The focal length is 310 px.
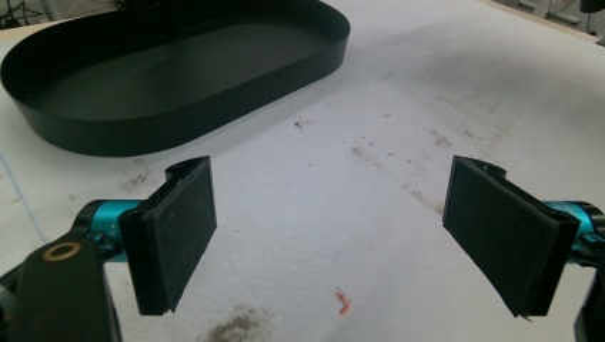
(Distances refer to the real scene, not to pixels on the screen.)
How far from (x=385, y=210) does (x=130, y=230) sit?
0.519 feet

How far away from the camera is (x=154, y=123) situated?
0.632ft

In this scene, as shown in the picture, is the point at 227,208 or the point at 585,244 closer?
the point at 585,244

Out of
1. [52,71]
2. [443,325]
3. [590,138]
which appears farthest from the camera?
[590,138]

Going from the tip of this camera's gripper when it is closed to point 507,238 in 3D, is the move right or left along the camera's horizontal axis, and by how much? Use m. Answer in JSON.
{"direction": "right", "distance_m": 0.042}

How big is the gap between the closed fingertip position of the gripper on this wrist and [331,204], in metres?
0.082

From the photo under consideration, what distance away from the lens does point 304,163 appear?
0.708 feet

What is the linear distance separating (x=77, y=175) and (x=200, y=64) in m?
0.148

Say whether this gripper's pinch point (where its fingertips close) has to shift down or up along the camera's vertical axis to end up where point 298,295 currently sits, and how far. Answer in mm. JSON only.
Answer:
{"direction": "down", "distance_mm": 54}

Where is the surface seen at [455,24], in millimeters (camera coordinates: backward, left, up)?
(-438, -218, 209)

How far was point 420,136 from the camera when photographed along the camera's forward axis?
0.252 meters

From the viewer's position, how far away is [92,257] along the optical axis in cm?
6.0

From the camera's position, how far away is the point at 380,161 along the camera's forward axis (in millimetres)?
226

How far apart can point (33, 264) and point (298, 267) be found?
0.120m

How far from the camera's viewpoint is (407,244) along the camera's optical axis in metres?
0.181

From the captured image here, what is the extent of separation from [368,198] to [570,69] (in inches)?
14.48

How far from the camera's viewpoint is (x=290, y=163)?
21.4 centimetres

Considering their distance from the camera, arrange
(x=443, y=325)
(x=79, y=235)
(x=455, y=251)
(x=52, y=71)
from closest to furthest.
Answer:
(x=79, y=235) → (x=443, y=325) → (x=455, y=251) → (x=52, y=71)

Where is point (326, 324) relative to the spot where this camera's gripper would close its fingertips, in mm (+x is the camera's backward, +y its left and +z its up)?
(-32, -1, -65)

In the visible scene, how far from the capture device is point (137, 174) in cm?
19.2

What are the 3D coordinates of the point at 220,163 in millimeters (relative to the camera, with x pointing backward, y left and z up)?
(-207, 55, 5)

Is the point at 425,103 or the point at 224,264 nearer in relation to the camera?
the point at 224,264

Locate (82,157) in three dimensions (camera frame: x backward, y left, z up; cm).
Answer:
(-19.6, 14.1, 0.9)

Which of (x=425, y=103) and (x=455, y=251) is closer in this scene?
(x=455, y=251)

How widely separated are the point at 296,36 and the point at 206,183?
0.968 feet

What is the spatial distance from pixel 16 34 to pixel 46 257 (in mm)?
361

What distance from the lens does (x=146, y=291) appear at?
0.071 metres
